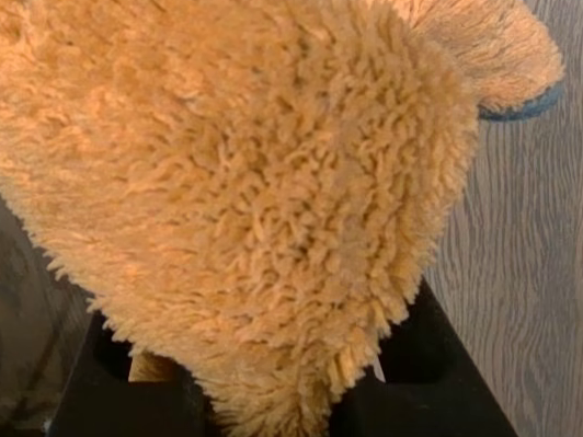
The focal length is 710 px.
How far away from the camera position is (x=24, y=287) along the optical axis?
49.6 cm

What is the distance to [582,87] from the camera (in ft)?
1.595

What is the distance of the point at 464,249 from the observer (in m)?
0.530

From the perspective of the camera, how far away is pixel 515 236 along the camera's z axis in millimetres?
531

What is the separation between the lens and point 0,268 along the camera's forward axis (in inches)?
19.17
